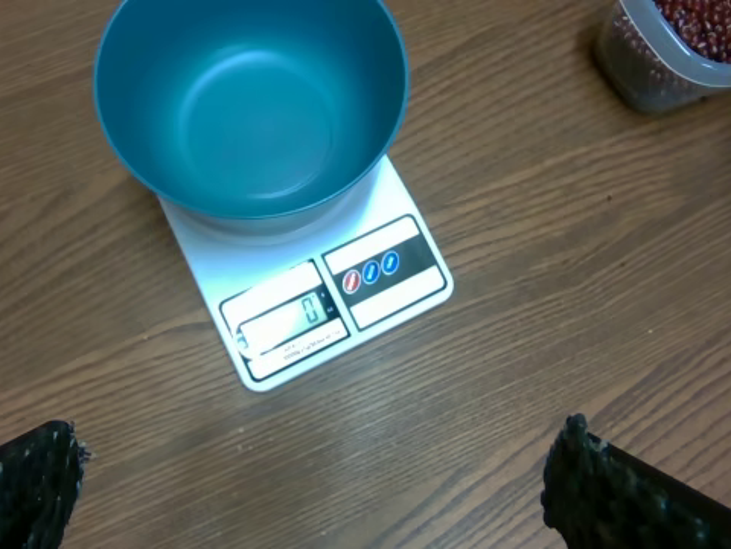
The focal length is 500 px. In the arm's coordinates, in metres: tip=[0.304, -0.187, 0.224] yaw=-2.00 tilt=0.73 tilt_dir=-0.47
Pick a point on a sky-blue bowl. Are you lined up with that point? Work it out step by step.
Sky-blue bowl: at (250, 89)
Going straight down, the gripper lands at: (303, 425)
Gap right in the image ≈ -0.041 m
Gap up in the image ≈ 0.214 m
Image right, in the arm's axes = (cos(yaw), sin(yaw)) = (cos(-2.00), sin(-2.00)) = (-0.416, -0.909)
Image up, in the arm's axes = (-sin(yaw), cos(yaw)) = (0.909, -0.416)
Move = gap right · image right + gap up · image up = -0.041 · (-0.416, -0.909) + 0.214 · (0.909, -0.416) = (0.212, -0.052) m
New position = tip + move = (0.304, -0.187) + (0.212, -0.052) = (0.516, -0.239) m
Distance to move = √(0.212² + (-0.052)²) = 0.218 m
Lined up (within 0.02 m)? 0.218 ≥ 0.02, so no
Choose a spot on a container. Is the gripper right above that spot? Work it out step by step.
Container: at (663, 77)
Going straight down, the gripper lands at: (303, 425)
Gap right in the image ≈ 0.241 m
Gap up in the image ≈ 0.232 m
Image right, in the arm's axes = (cos(yaw), sin(yaw)) = (cos(-2.00), sin(-2.00)) = (-0.416, -0.909)
Image up, in the arm's axes = (-sin(yaw), cos(yaw)) = (0.909, -0.416)
Move = gap right · image right + gap up · image up = 0.241 · (-0.416, -0.909) + 0.232 · (0.909, -0.416) = (0.111, -0.316) m
New position = tip + move = (0.304, -0.187) + (0.111, -0.316) = (0.415, -0.503) m
Distance to move = √(0.111² + (-0.316)²) = 0.335 m
Lined up (within 0.02 m)? 0.335 ≥ 0.02, so no
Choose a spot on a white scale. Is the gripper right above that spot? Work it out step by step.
White scale: at (314, 287)
Going straight down, the gripper lands at: (303, 425)
Gap right in the image ≈ 0.005 m
Gap up in the image ≈ 0.086 m
Image right, in the arm's axes = (cos(yaw), sin(yaw)) = (cos(-2.00), sin(-2.00)) = (-0.416, -0.909)
Image up, in the arm's axes = (-sin(yaw), cos(yaw)) = (0.909, -0.416)
Move = gap right · image right + gap up · image up = 0.005 · (-0.416, -0.909) + 0.086 · (0.909, -0.416) = (0.076, -0.040) m
New position = tip + move = (0.304, -0.187) + (0.076, -0.040) = (0.380, -0.227) m
Distance to move = √(0.076² + (-0.040)²) = 0.086 m
Lined up (within 0.02 m)? 0.086 ≥ 0.02, so no
